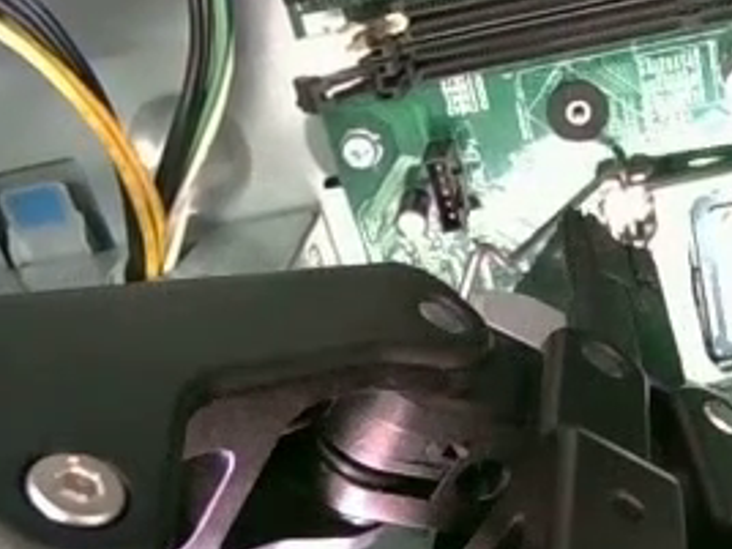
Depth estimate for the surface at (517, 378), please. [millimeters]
Looks like 119 mm.

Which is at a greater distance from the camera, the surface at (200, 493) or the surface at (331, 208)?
My answer is the surface at (331, 208).

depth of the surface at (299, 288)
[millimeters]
107 mm or so.

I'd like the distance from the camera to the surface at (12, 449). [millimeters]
75 mm from the camera.

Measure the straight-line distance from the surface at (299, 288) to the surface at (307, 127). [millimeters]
It's about 127 mm.

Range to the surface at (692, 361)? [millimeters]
223 mm, roughly.

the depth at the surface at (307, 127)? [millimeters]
The surface at (307, 127) sits about 230 mm away.

